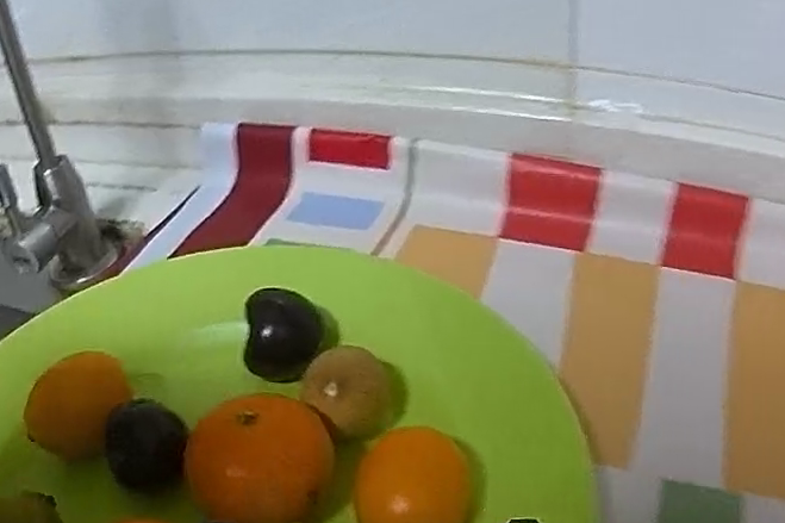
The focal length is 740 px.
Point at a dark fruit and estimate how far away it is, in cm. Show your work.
Pixel: (142, 435)
Endpoints: (145, 399), (145, 491)
Span in pixels = 491 - 399 = 92 px
True span ≈ 2.7 cm
Depth = focal length · true span / span in pixels = 740 · 2.7 / 92 = 21.7 cm
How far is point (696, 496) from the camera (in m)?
0.20
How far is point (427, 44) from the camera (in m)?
0.31
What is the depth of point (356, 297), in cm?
26.0
